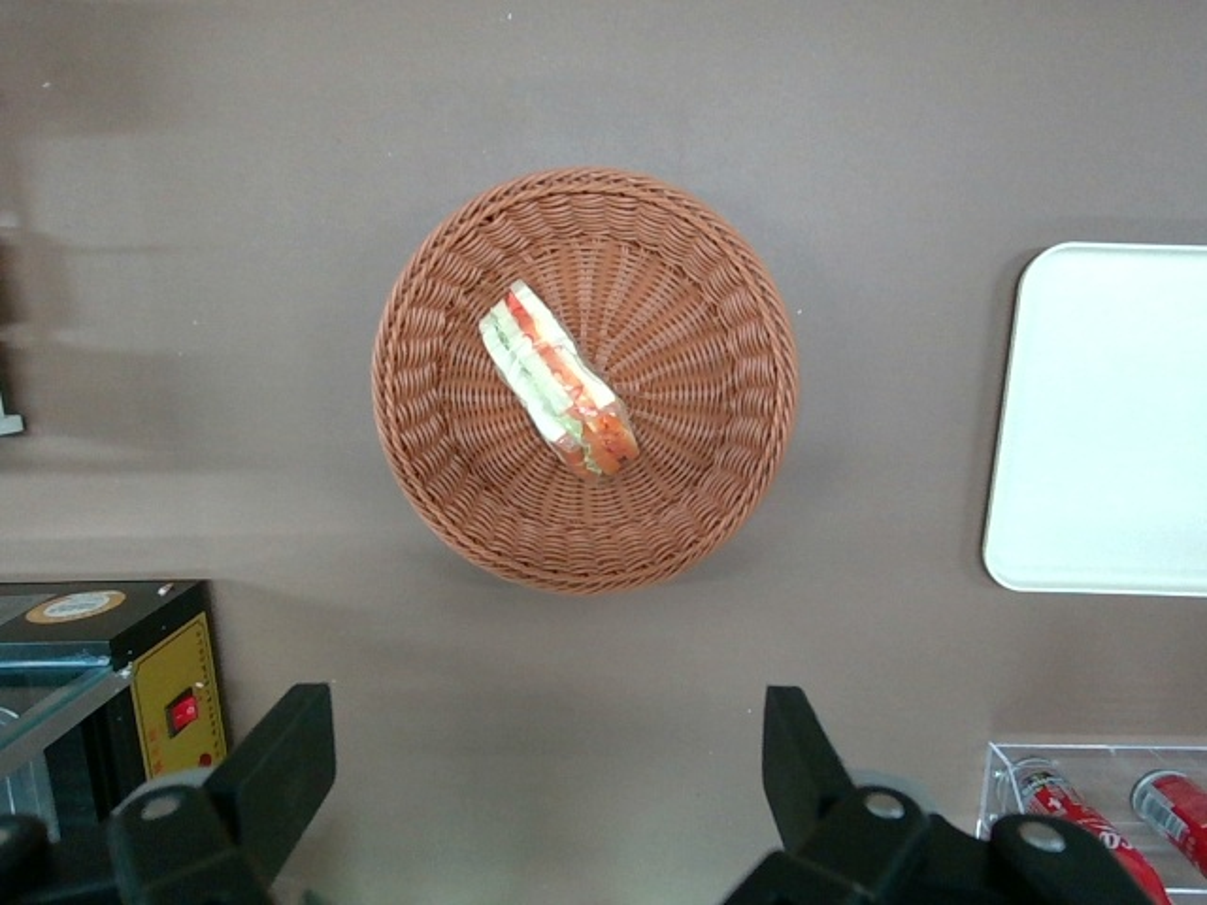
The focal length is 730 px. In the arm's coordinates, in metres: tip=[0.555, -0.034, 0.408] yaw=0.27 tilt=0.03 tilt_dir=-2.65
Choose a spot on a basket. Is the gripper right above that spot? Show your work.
Basket: pixel (453, 474)
Where the gripper would land: (603, 456)
Offset right in the picture ≈ -0.114 m
Offset up in the picture ≈ -0.023 m
Picture right, in the arm's axes = (cos(yaw), sin(yaw)) = (cos(0.27), sin(0.27)) = (0.964, 0.267)
Picture up, in the arm's axes = (-sin(yaw), cos(yaw)) = (-0.267, 0.964)
Move = offset right · picture right + offset up · picture up = -0.114 · (0.964, 0.267) + (-0.023) · (-0.267, 0.964) = (-0.104, -0.053) m
Goal = tip + move = (0.555, -0.034) + (-0.104, -0.053) = (0.451, -0.087) m
Length of the move = √((-0.104)² + (-0.053)²) = 0.117 m
Lined up (within 0.02 m)? 0.117 ≥ 0.02, so no
